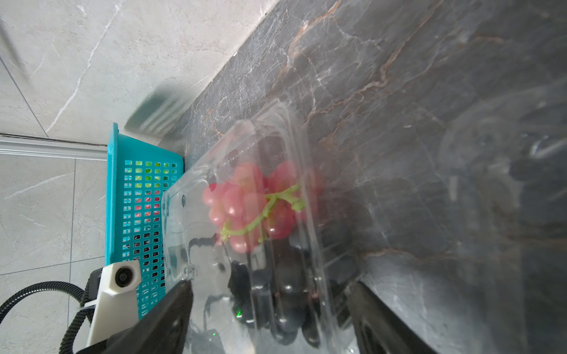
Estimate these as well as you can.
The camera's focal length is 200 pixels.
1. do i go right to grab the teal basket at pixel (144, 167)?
no
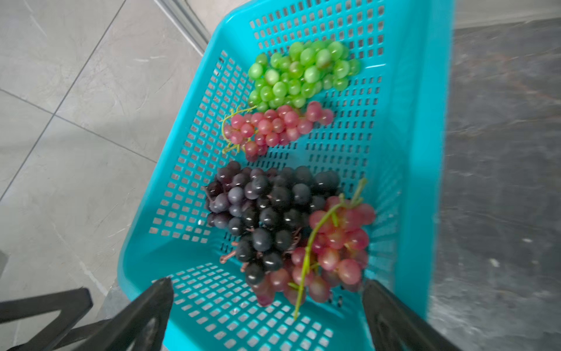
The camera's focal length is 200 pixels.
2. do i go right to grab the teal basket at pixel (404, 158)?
yes
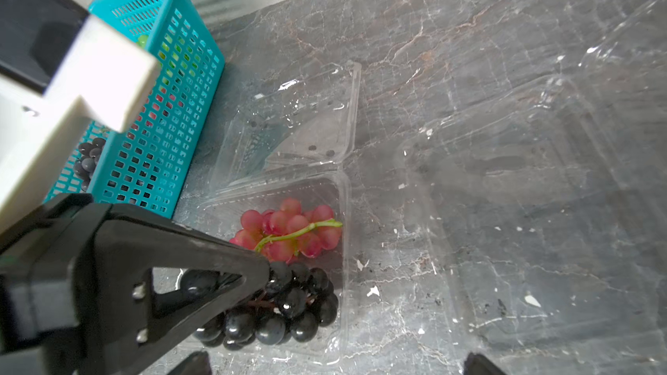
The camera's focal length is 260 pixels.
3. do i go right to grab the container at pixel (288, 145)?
no
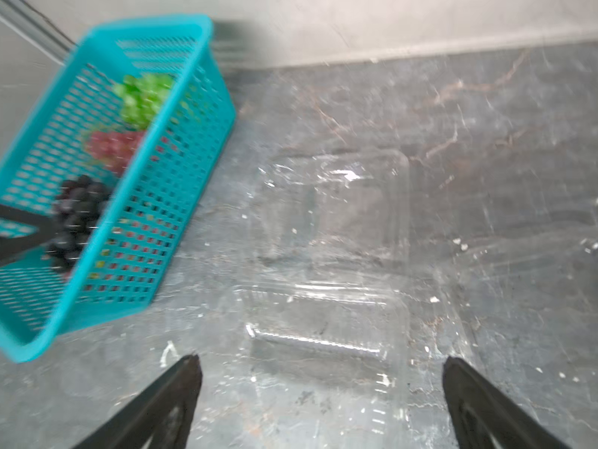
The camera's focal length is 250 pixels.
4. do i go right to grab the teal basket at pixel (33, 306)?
no
